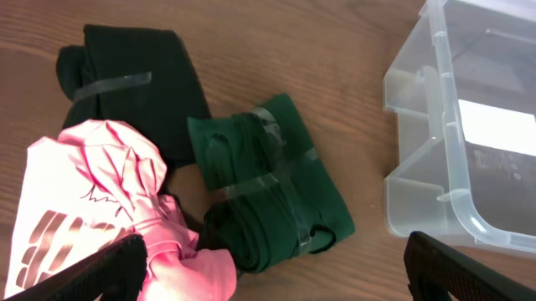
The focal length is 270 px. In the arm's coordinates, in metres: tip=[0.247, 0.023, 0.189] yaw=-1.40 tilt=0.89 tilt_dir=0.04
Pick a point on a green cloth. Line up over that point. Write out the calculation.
Green cloth: pixel (252, 227)
Going straight down, the gripper lands at: (240, 261)
Offset right in the image ≈ 0.009 m
Offset up in the image ≈ 0.028 m
Image right, in the arm's axes = (cos(yaw), sin(yaw)) = (cos(-1.40), sin(-1.40)) = (0.170, -0.985)
Image up, in the arm's axes = (-sin(yaw), cos(yaw)) = (0.985, 0.170)
Move = offset right × image right + offset up × image up = 0.009 × (0.170, -0.985) + 0.028 × (0.985, 0.170) = (0.029, -0.004) m
Target = tip + move = (0.247, 0.023) + (0.029, -0.004) = (0.276, 0.019) m
Distance to move = √(0.029² + (-0.004)²) = 0.029 m
Lined up before the move (within 0.02 m)? 0.029 ≥ 0.02, so no
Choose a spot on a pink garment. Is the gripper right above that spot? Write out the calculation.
Pink garment: pixel (90, 201)
Going straight down, the gripper lands at: (240, 261)
Offset right in the image ≈ -0.132 m
Offset up in the image ≈ 0.046 m
Image right, in the arm's axes = (cos(yaw), sin(yaw)) = (cos(-1.40), sin(-1.40)) = (0.170, -0.985)
Image up, in the arm's axes = (-sin(yaw), cos(yaw)) = (0.985, 0.170)
Move = offset right × image right + offset up × image up = -0.132 × (0.170, -0.985) + 0.046 × (0.985, 0.170) = (0.023, 0.138) m
Target = tip + move = (0.247, 0.023) + (0.023, 0.138) = (0.270, 0.161) m
Distance to move = √(0.023² + 0.138²) = 0.140 m
Lined up (within 0.02 m)? 0.140 ≥ 0.02, so no
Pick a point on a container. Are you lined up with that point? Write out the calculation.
Container: pixel (473, 67)
Going straight down, the gripper lands at: (240, 261)
Offset right in the image ≈ 0.311 m
Offset up in the image ≈ 0.253 m
Image right, in the arm's axes = (cos(yaw), sin(yaw)) = (cos(-1.40), sin(-1.40)) = (0.170, -0.985)
Image up, in the arm's axes = (-sin(yaw), cos(yaw)) = (0.985, 0.170)
Move = offset right × image right + offset up × image up = 0.311 × (0.170, -0.985) + 0.253 × (0.985, 0.170) = (0.302, -0.263) m
Target = tip + move = (0.247, 0.023) + (0.302, -0.263) = (0.549, -0.240) m
Distance to move = √(0.302² + (-0.263)²) = 0.400 m
Lined up (within 0.02 m)? 0.400 ≥ 0.02, so no
